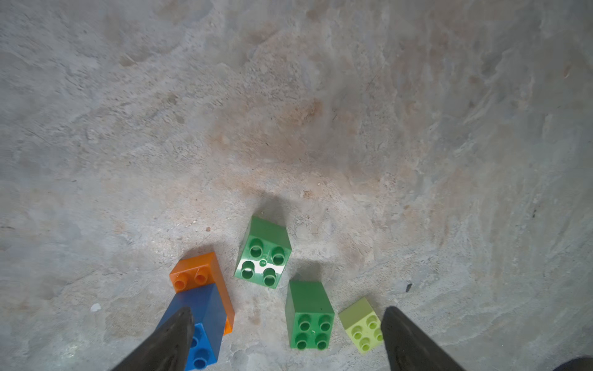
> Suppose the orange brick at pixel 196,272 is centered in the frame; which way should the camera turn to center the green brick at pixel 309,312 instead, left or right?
right
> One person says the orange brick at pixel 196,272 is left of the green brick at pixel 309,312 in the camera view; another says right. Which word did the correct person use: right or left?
left
